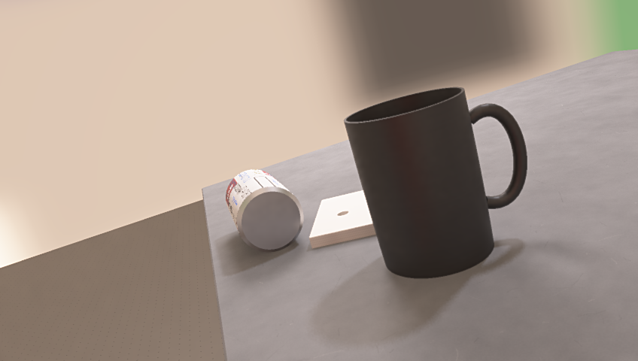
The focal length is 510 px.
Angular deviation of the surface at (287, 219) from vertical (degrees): 0 deg
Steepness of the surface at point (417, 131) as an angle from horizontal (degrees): 90 deg
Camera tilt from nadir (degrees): 76 deg
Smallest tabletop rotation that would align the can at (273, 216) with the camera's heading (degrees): 12 deg
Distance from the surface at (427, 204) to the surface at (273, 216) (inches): 7 inches
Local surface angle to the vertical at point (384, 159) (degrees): 0 deg
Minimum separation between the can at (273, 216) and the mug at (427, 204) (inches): 4 inches
